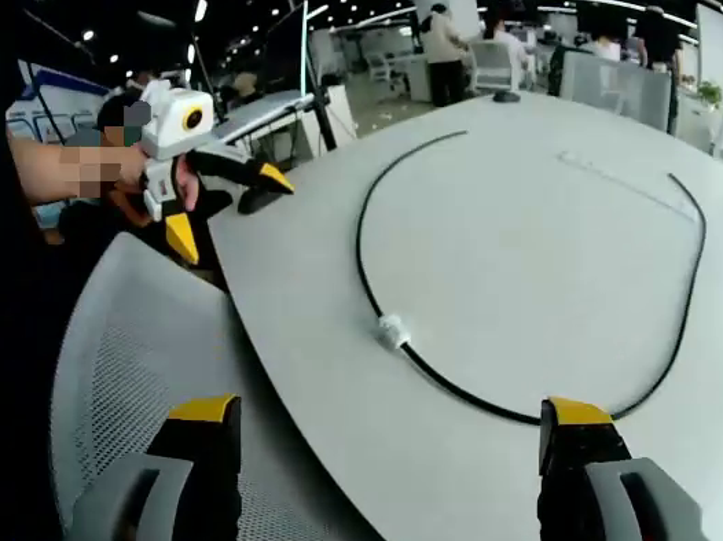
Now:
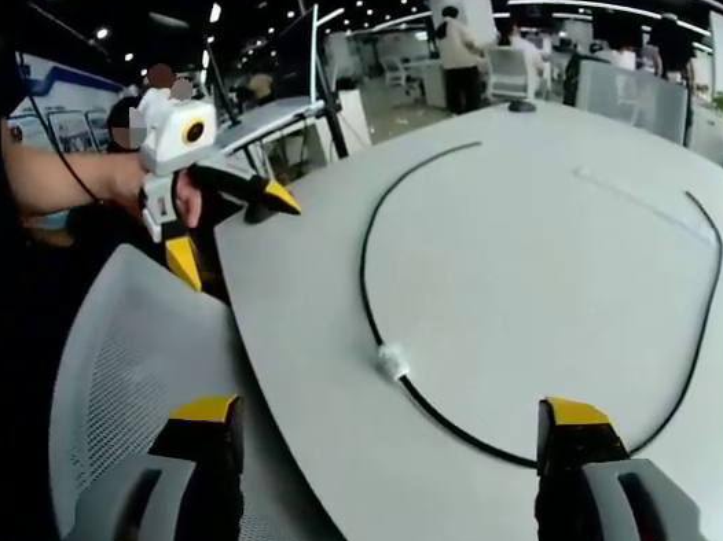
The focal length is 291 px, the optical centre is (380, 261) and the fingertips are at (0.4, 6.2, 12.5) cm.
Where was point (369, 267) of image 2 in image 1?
[364, 247]
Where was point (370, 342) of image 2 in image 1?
[370, 315]
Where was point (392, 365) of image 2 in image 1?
[393, 334]
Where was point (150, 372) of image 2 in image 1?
[152, 361]
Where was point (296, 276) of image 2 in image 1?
[293, 259]
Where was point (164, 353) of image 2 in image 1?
[164, 342]
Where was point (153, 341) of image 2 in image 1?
[153, 329]
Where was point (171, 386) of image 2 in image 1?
[173, 374]
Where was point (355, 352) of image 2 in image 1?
[355, 325]
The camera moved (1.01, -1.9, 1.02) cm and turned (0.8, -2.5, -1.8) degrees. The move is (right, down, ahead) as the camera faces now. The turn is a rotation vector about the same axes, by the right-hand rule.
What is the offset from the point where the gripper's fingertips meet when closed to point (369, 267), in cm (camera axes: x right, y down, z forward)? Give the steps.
In image 1: (364, 247)
Lens distortion: small
With the camera's turn undone = (364, 247) rotated by (-0.8, 2.5, 1.8) degrees = (377, 251)
Shift in y = 251 − 267 = -16 px
Pixels from centre = 251 − 261 = -10 px
Depth = (focal length × move down − pixels from centre × move ahead) / shift = (291 × (-1.9) − (-10) × 1.02) / (-16) = (-552.9 − (-10.2)) / (-16) = -542.7 / (-16) = 33.9 cm
Right of the camera = (x − centre x) × depth / focal length = (369 − 380) × 33.9 / 291 = -1.3 cm
Down from the camera = (y − centre y) × depth / focal length = (267 − 261) × 33.9 / 291 = 0.7 cm
Offset = (right, down, depth) − fingertips = (-1.3, 0.7, 33.9) − (0.4, 6.2, 12.5) = (-1.7, -5.5, 21.4) cm
Between the fingers? no
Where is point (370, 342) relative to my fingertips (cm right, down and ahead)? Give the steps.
In image 1: (370, 315)
Lens distortion: too large to triangulate
Depth ≈ 26.6 cm
Right of the camera ≈ -0.9 cm
Down from the camera ≈ 7.6 cm
Offset = (right, down, depth) − fingertips = (-0.9, 7.6, 26.6) − (0.4, 6.2, 12.5) = (-1.3, 1.4, 14.1) cm
Between the fingers? no
